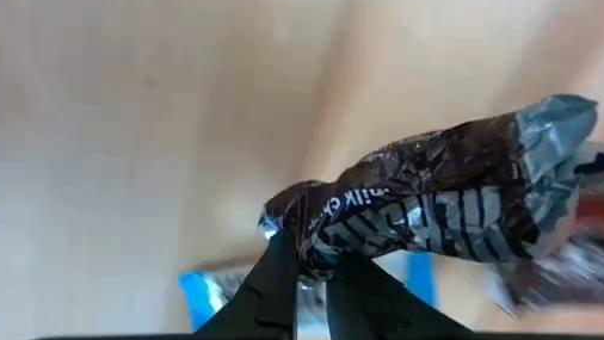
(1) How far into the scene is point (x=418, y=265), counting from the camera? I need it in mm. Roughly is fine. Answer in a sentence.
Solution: Seen from the camera, point (x=418, y=265) lies at a depth of 130 mm.
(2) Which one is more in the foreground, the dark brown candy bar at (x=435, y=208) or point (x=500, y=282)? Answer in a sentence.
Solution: Looking at the dark brown candy bar at (x=435, y=208) and point (x=500, y=282), what sits nearer the lens is the dark brown candy bar at (x=435, y=208).
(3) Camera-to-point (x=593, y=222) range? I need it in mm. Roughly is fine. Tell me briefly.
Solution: Point (x=593, y=222) sits 143 mm from the camera.
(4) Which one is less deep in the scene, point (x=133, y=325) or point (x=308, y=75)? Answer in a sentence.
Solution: For point (x=133, y=325) versus point (x=308, y=75), closer to the camera is point (x=308, y=75).
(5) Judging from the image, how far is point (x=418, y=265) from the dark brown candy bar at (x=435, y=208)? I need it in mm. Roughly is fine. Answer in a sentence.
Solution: The distance separating point (x=418, y=265) and the dark brown candy bar at (x=435, y=208) is roughly 62 mm.
